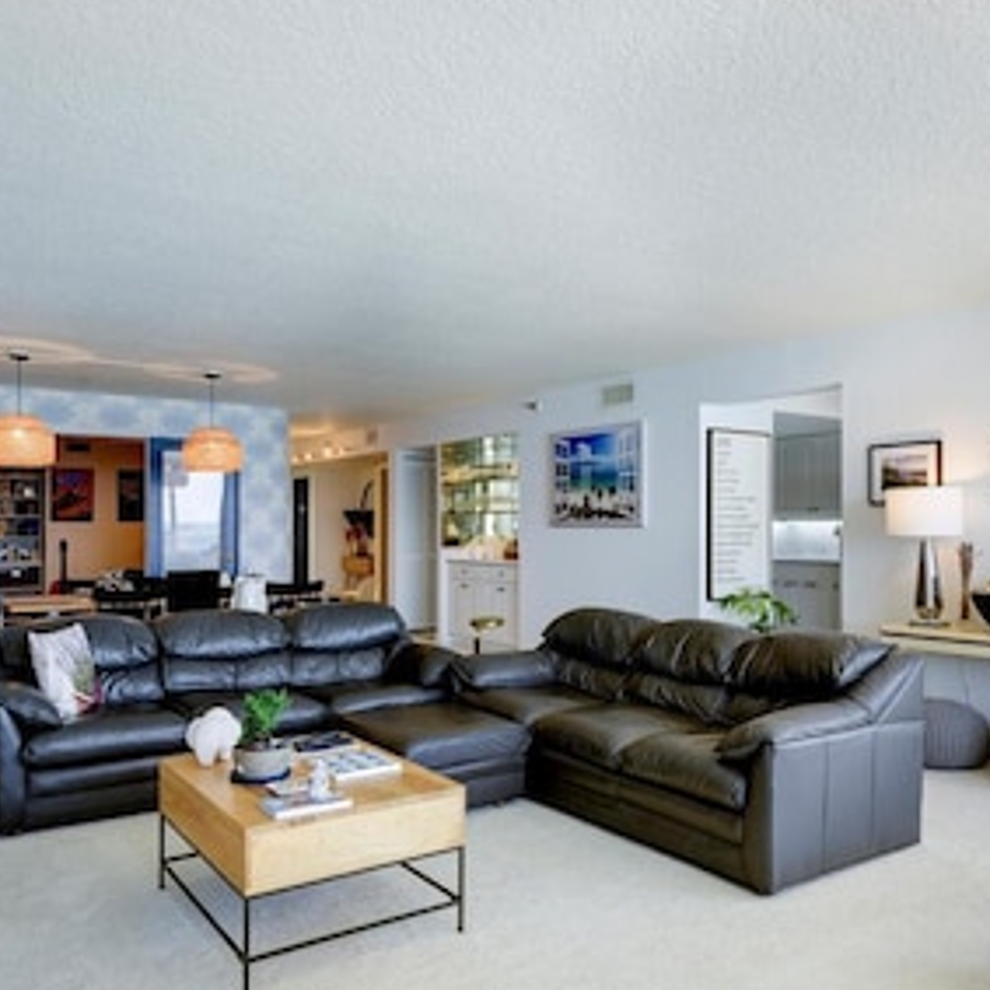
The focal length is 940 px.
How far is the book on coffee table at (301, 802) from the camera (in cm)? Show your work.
Endpoints: (260, 802), (351, 806)
Actual size ≈ 27.7 cm
Size in the image = √((351 − 260)² + (806 − 802)²) = 91 px
Depth = focal length × actual size ÷ size in the image = 940 × 27.7 ÷ 91 = 286.1 cm
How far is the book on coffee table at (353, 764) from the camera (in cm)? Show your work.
Endpoints: (314, 754), (401, 771)
Actual size ≈ 30.8 cm
Size in the image = √((401 − 314)² + (771 − 754)²) = 89 px
Depth = focal length × actual size ÷ size in the image = 940 × 30.8 ÷ 89 = 325.3 cm
